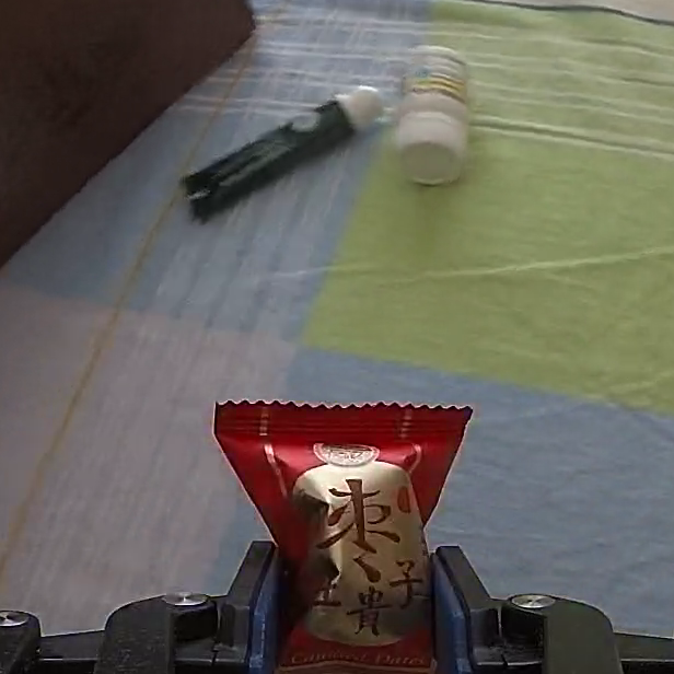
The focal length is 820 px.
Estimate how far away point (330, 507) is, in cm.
13.2
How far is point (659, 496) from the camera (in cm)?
22.5
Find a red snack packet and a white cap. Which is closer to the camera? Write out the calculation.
Red snack packet: pixel (344, 489), depth ≈ 13.4 cm
White cap: pixel (428, 138), depth ≈ 27.1 cm
Compare the depths: 13.4 < 27.1
Answer: red snack packet
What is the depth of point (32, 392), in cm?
29.3
